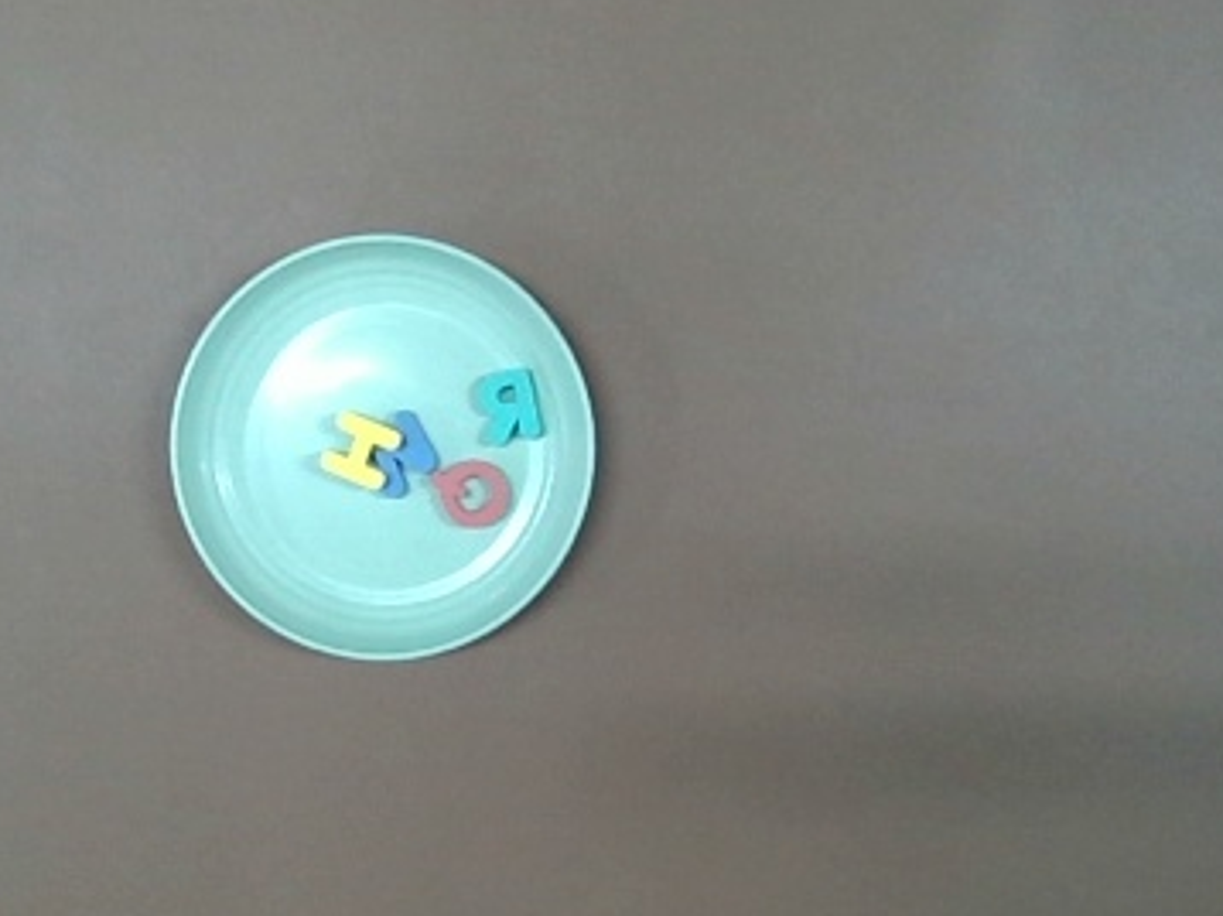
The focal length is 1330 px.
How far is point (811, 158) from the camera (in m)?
0.629
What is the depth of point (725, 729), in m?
0.657
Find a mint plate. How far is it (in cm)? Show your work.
Position in the image: (281, 545)
Endpoints: (232, 297), (534, 599)
Span in pixels = √((534 − 232)² + (599 − 297)²) = 427 px
True span ≈ 20.0 cm
Depth = focal length × true span ÷ span in pixels = 1330 × 20.0 ÷ 427 = 62.3 cm
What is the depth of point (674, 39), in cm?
62.5
